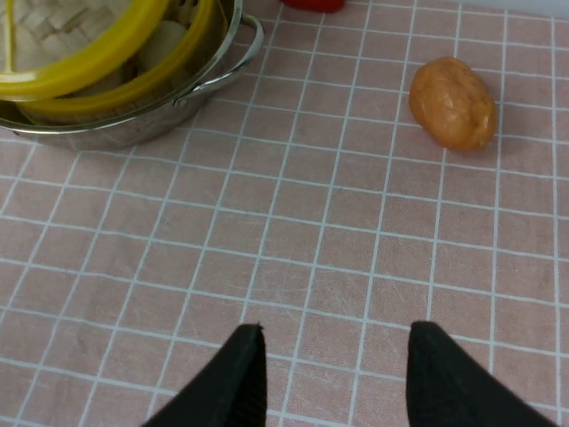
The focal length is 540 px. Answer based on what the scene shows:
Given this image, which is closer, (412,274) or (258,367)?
(258,367)

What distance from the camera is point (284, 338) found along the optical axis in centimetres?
41.7

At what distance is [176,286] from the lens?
1.471ft

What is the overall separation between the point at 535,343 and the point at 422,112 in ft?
0.698

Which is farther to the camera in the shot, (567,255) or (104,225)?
(104,225)

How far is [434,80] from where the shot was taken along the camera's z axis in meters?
0.460

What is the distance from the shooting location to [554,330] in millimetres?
397

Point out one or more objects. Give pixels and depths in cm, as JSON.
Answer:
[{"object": "lid", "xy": [34, 36], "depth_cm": 40.8}, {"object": "pot", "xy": [105, 133], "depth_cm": 46.3}]

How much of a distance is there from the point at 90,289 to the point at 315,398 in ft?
0.674

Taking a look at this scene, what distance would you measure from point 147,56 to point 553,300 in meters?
0.382

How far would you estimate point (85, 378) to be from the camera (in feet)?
1.378

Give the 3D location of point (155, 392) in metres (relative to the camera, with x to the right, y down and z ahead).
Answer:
(-0.096, 0.134, 0.409)

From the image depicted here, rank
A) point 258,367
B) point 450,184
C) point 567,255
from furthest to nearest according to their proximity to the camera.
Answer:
point 450,184 → point 567,255 → point 258,367

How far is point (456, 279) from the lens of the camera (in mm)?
425

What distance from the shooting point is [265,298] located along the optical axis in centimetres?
43.5

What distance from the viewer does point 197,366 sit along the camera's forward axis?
414 mm

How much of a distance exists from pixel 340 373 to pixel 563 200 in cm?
24.2

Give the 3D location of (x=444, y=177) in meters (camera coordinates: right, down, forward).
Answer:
(0.143, -0.033, 0.473)
